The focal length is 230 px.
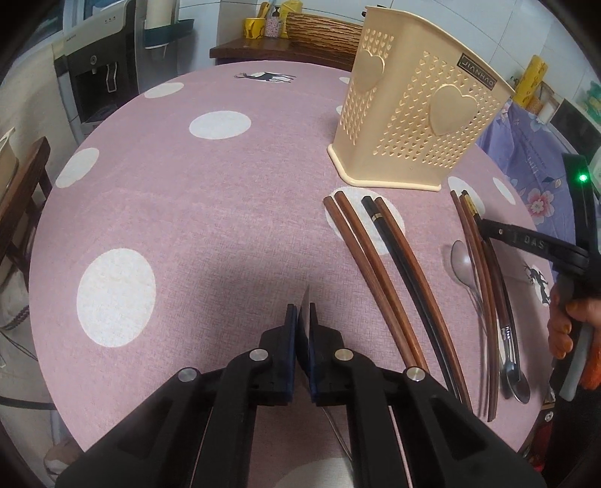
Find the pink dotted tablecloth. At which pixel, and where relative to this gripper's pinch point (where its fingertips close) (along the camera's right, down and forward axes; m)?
(210, 210), offset (-0.066, -0.065, 0.027)

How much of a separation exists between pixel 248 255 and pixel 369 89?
148 millimetres

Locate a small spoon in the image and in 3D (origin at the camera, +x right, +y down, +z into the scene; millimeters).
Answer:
[462,262], at (139, 10, 164)

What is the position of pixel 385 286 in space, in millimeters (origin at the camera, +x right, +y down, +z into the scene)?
(57, 23, 147)

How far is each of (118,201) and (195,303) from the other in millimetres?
120

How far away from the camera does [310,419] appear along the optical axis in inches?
3.97

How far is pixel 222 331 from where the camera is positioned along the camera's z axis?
0.118 metres

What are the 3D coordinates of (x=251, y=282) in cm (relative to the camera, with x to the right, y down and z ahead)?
(-3.0, 1.8, 13.6)

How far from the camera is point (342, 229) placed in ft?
0.542

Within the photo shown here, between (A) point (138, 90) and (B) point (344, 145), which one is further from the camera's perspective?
(A) point (138, 90)

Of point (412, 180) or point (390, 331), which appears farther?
point (412, 180)

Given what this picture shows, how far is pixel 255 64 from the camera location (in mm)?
369

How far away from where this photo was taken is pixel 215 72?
0.319m

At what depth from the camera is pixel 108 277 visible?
11.6 centimetres

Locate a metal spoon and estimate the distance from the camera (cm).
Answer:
[306,300], 12.9 cm

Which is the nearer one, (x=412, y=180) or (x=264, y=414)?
(x=264, y=414)

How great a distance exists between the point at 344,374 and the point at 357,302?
0.074 m

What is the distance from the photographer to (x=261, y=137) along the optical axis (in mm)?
214

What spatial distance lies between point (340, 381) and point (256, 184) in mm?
155

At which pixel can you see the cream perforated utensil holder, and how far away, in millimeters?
(417, 123), 142 millimeters

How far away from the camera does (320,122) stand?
0.827 ft
